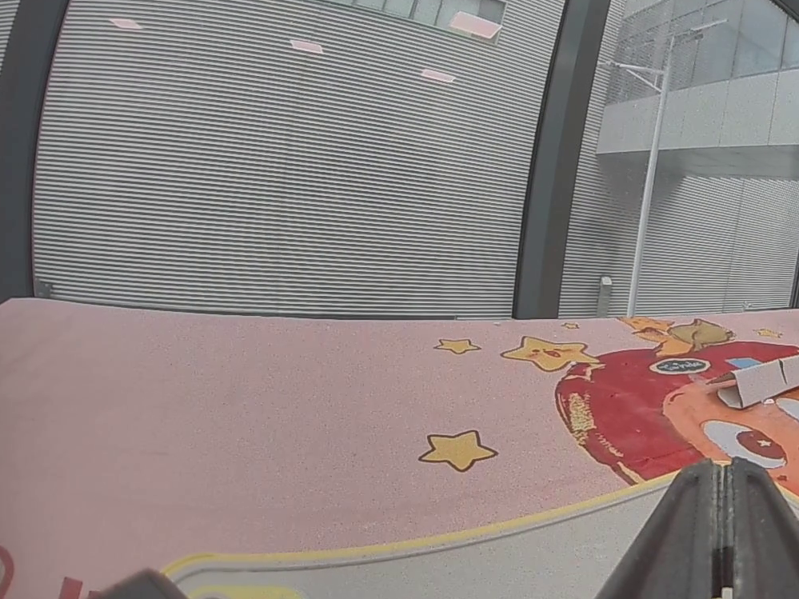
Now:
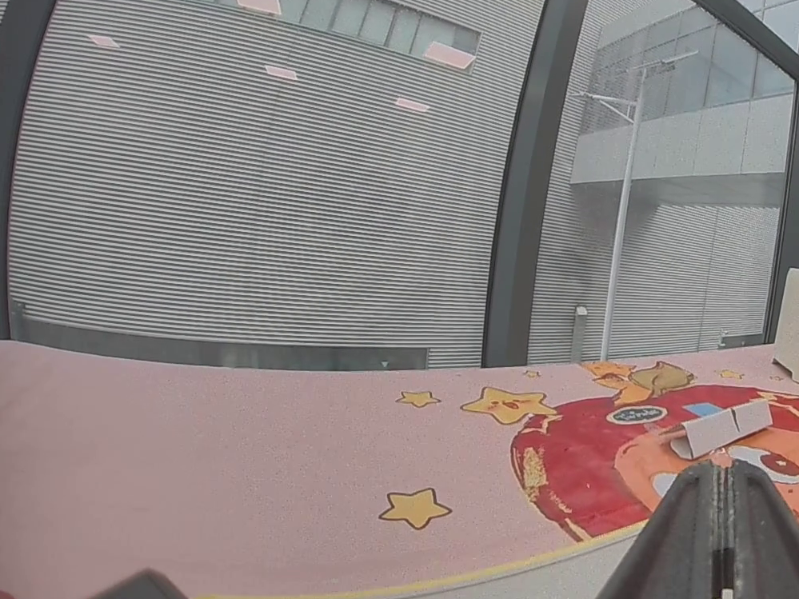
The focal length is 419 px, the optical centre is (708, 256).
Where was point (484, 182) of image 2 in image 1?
[512, 149]
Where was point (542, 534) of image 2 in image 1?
[592, 477]
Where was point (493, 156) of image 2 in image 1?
[524, 119]
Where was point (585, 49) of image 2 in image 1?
[614, 17]
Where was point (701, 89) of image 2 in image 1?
[733, 54]
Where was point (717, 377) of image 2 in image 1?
[756, 335]
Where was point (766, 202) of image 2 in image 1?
[794, 175]
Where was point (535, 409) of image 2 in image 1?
[577, 358]
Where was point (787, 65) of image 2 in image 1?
out of view
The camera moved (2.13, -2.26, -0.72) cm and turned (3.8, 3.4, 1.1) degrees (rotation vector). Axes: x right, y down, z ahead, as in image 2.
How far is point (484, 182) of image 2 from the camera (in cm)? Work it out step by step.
In image 1: (512, 149)
Lens distortion: too large to triangulate
Estimated depth ~ 107.8 cm
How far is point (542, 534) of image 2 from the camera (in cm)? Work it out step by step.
In image 1: (592, 477)
Lens distortion: too large to triangulate
Estimated depth ~ 18.1 cm
